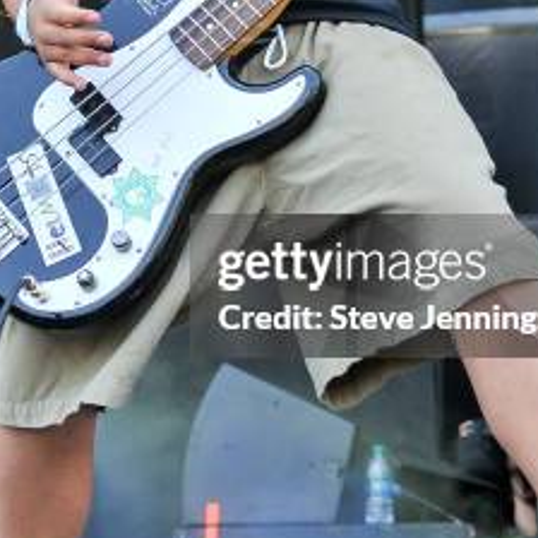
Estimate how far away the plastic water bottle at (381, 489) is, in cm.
496.5
